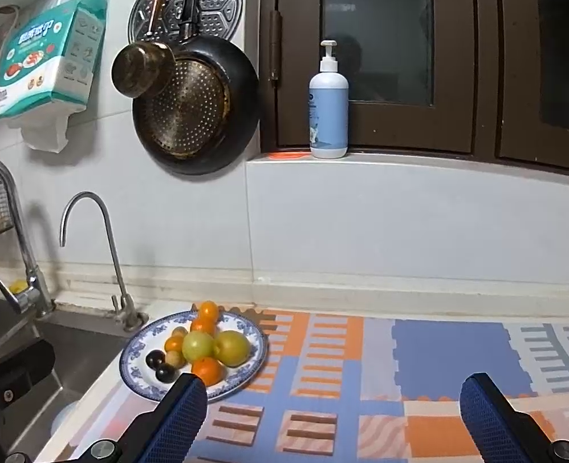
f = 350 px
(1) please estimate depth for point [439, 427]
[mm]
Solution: About 315 millimetres
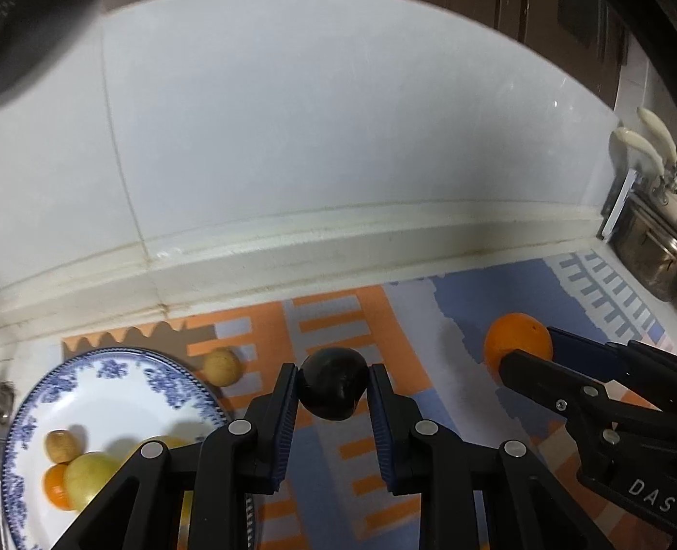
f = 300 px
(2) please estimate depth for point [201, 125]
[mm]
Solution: About 168 millimetres
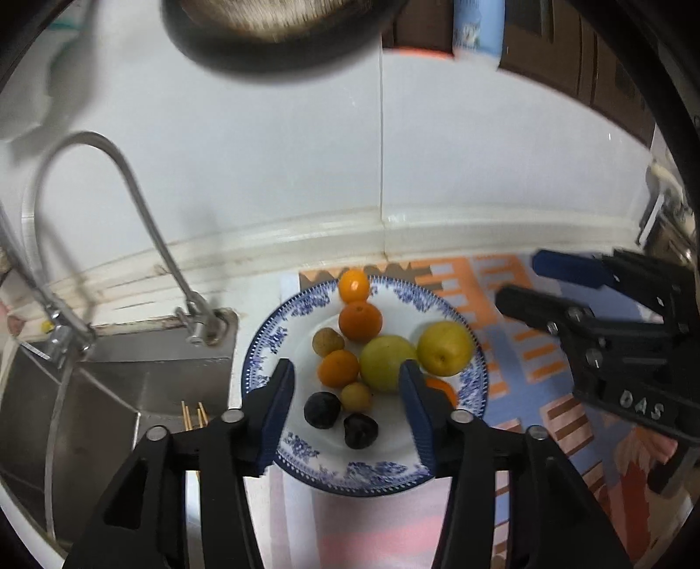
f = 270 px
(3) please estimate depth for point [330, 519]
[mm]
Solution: About 143 millimetres
